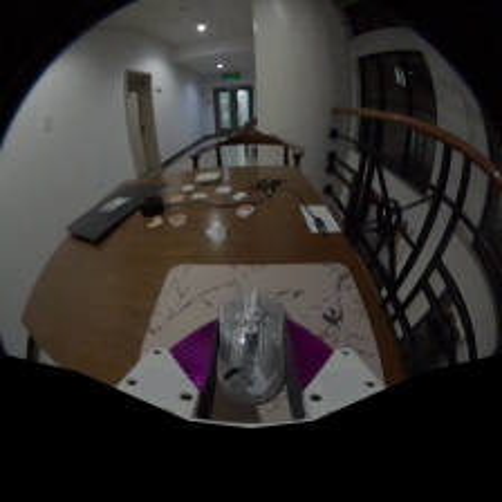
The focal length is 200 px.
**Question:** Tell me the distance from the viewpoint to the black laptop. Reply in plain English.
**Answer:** Roughly 0.436m.

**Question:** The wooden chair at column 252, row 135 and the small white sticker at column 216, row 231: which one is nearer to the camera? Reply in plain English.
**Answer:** The small white sticker is closest.

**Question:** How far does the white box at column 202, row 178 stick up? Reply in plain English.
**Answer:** Its top is 0.018m up.

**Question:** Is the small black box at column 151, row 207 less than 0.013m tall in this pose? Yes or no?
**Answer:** no

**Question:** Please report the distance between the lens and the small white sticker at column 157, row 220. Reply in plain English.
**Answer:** Roughly 0.390m from the viewpoint.

